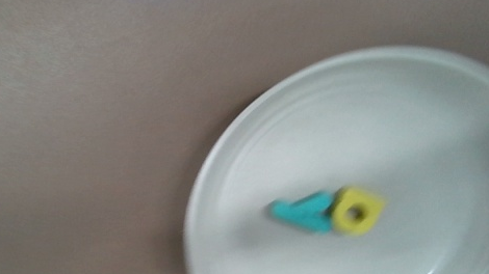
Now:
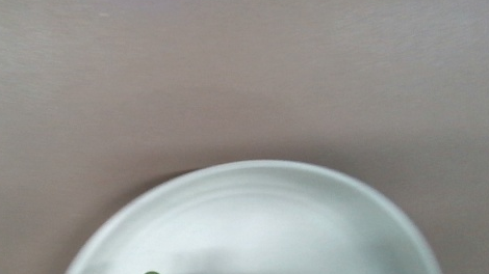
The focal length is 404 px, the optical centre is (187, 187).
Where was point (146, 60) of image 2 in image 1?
out of view
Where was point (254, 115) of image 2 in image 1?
[324, 21]
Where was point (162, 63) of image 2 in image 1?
out of view
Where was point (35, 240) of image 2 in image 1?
[157, 177]
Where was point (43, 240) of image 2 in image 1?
[163, 176]
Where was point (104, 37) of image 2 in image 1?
out of view
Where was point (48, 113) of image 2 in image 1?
[143, 68]
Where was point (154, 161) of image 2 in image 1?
[241, 86]
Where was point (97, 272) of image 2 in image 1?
[214, 191]
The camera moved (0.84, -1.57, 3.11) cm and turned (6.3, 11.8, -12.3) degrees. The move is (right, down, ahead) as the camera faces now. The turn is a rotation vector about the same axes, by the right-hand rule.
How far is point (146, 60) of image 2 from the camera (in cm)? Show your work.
Same point in image 1: out of view, so can't triangulate
Estimated depth: about 19.3 cm
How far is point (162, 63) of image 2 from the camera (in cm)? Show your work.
Same point in image 1: out of view, so can't triangulate
Estimated depth: about 19.4 cm
